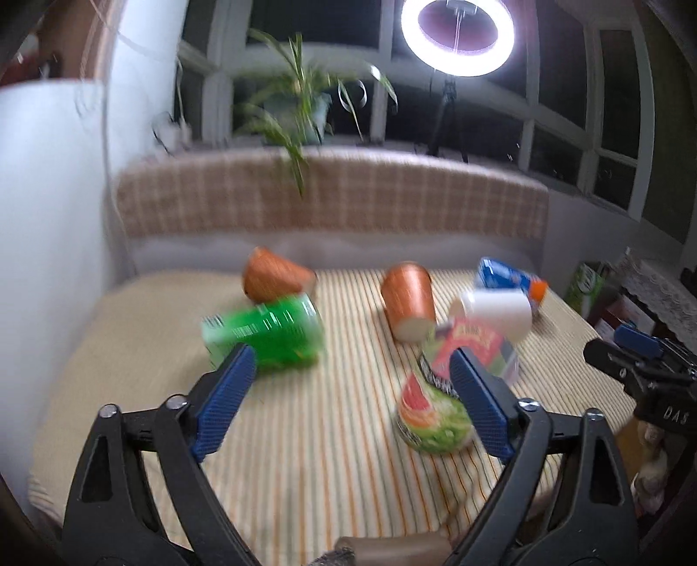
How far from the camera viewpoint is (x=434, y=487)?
160 mm

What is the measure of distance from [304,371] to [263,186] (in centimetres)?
29.8

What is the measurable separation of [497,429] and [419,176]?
0.440 metres

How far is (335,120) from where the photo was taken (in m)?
1.046

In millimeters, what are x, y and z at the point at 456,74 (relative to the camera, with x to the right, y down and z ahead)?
(234, -441, 432)

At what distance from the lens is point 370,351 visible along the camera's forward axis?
0.991ft

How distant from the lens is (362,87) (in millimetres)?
973

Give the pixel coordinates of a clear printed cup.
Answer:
(433, 413)

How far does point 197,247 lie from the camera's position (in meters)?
0.439

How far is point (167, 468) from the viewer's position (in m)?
0.041

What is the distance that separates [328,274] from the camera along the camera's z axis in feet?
1.482

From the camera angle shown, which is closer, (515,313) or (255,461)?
(255,461)

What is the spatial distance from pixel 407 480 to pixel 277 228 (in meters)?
0.413

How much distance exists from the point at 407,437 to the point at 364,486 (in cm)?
5.7

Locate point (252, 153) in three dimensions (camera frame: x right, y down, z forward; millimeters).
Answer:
(-162, -204, 393)

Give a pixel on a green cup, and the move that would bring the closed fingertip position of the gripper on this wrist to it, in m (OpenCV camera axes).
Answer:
(265, 333), offset (-0.078, 0.019, 0.108)

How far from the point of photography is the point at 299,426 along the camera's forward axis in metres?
0.210

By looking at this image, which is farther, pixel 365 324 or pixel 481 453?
pixel 365 324

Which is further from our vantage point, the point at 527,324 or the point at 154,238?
the point at 154,238
